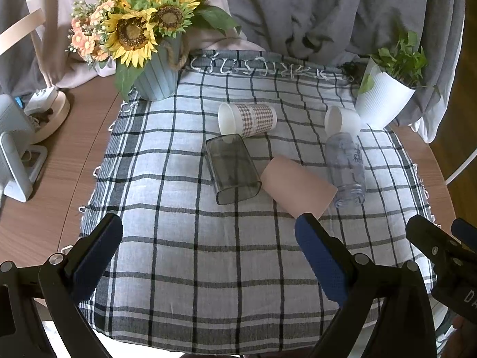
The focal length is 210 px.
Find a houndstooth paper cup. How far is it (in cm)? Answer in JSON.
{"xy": [244, 119], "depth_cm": 33.9}
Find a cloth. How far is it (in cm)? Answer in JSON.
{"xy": [202, 277], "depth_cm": 24.8}
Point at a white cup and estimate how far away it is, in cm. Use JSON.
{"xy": [339, 119], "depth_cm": 34.8}
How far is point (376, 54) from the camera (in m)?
0.293
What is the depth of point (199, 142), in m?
0.383
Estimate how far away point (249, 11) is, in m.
0.448
